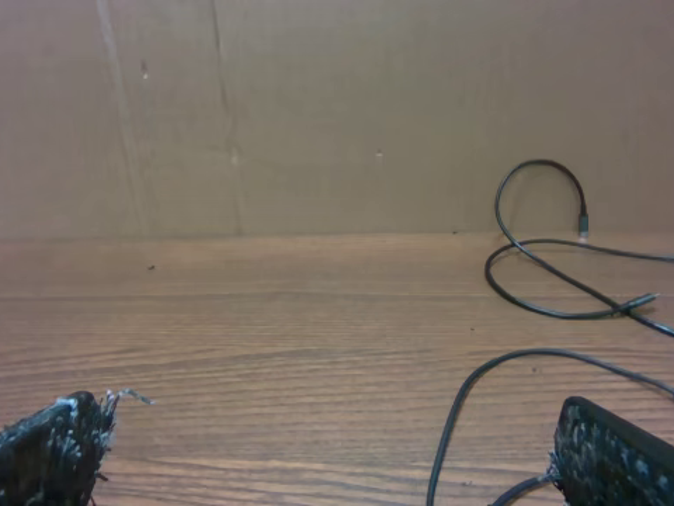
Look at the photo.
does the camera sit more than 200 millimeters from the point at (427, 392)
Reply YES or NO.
YES
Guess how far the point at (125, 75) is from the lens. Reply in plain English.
The camera is 570 millimeters from the point at (125, 75).
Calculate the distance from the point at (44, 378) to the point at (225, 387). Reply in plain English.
I'd say 163 millimeters.
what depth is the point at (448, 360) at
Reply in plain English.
388 millimeters, roughly.
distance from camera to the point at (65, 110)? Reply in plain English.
Around 593 millimeters.
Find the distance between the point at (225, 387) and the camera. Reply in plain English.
Depth: 373 millimeters.
